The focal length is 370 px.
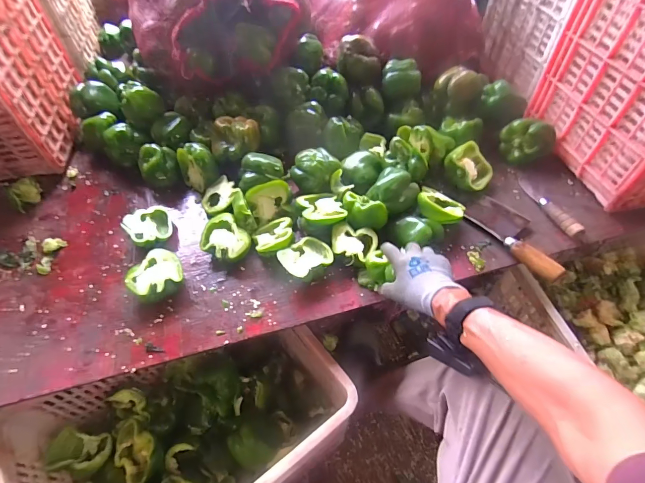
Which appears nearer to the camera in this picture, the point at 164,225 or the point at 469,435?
the point at 469,435

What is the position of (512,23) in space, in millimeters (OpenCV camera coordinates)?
(442, -507, 902)

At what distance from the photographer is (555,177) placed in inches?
30.92

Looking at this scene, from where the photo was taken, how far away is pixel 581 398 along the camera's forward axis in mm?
324

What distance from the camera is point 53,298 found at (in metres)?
0.623

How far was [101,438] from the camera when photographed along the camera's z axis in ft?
2.190

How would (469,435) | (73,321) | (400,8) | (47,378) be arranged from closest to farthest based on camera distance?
(469,435) < (47,378) < (73,321) < (400,8)

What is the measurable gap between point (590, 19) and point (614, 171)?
0.902ft

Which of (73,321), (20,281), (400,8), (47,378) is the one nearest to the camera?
(47,378)

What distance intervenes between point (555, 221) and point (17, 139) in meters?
1.099

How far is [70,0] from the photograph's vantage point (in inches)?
42.25

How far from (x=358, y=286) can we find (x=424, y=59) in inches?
23.75

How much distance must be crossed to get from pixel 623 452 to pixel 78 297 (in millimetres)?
739

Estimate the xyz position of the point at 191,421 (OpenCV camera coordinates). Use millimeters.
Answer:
(-265, 364, 718)

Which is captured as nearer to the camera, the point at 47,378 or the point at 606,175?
the point at 47,378

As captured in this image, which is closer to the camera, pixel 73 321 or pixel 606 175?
pixel 73 321

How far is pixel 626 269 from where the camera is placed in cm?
81.2

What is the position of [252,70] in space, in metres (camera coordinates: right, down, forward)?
(-0.155, -0.370, 0.811)

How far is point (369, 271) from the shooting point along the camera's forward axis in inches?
23.98

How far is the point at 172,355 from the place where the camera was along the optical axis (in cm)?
54.8

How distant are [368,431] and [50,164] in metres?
0.920

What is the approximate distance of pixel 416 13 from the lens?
864 mm

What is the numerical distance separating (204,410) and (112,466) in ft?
0.608
